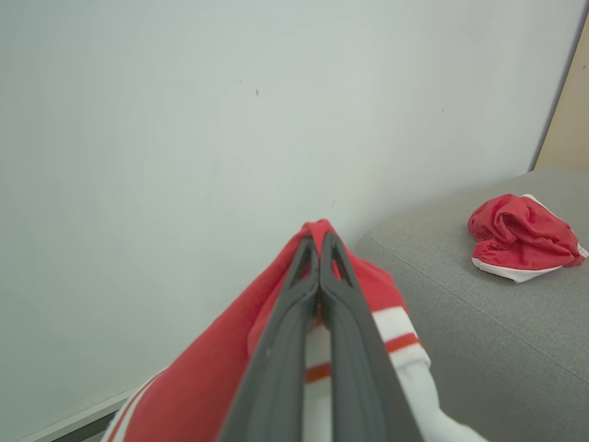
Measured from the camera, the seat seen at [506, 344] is 405 mm away.
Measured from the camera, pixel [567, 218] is 630 mm away.
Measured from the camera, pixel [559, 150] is 1174 mm away.
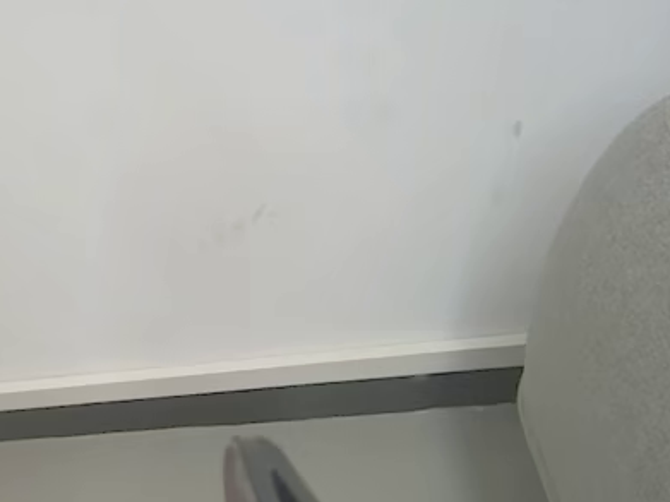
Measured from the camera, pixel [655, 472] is 427 mm away.
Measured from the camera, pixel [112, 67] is 617 mm away.
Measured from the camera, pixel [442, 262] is 725 mm away.
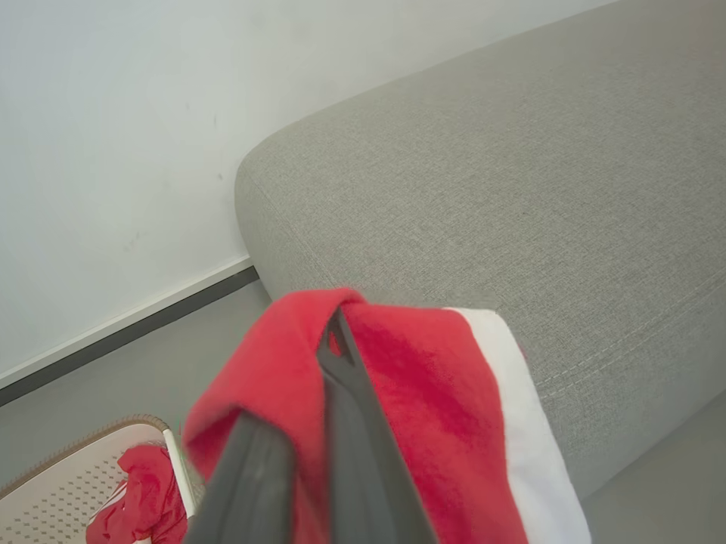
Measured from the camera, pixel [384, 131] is 429 mm away.
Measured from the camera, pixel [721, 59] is 409 mm away.
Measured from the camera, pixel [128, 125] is 559 mm away.
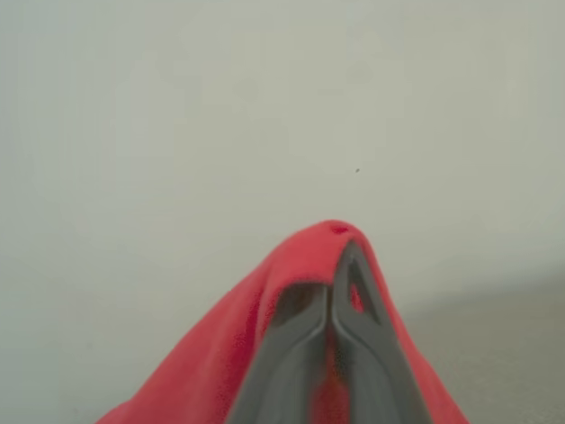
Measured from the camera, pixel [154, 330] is 621 mm away.
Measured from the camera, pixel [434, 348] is 518 mm away.
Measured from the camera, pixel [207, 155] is 559 mm away.
